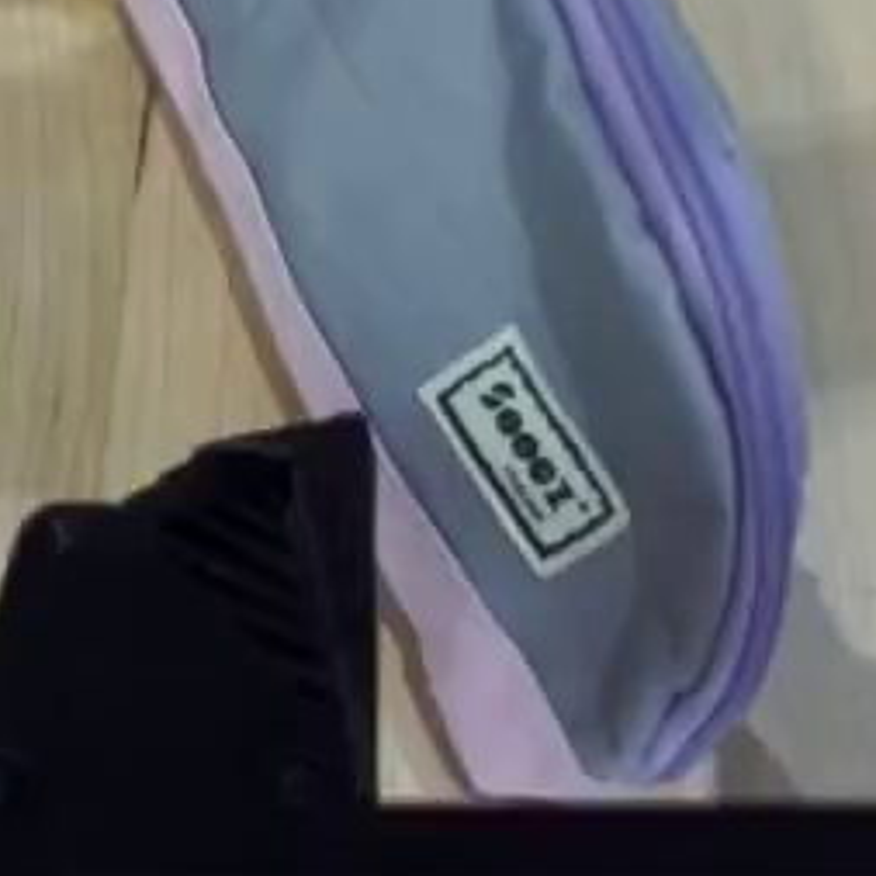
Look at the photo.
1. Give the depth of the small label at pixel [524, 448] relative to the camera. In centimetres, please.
20.5
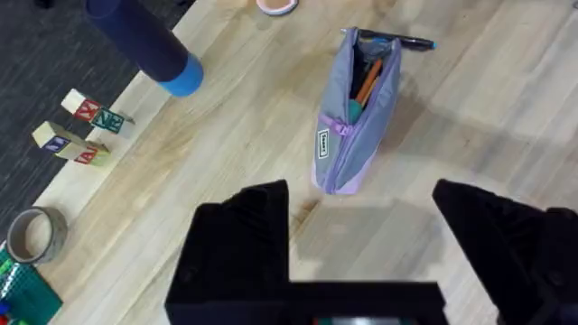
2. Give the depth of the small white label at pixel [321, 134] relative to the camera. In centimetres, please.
45.3
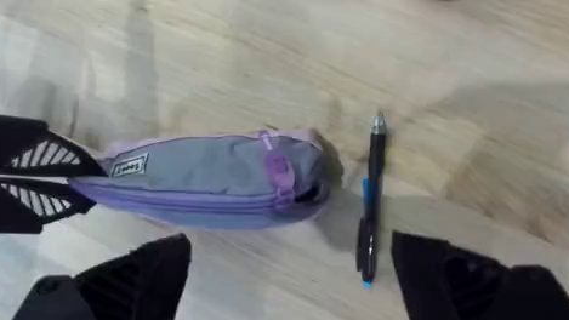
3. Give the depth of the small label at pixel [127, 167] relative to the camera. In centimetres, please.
37.7
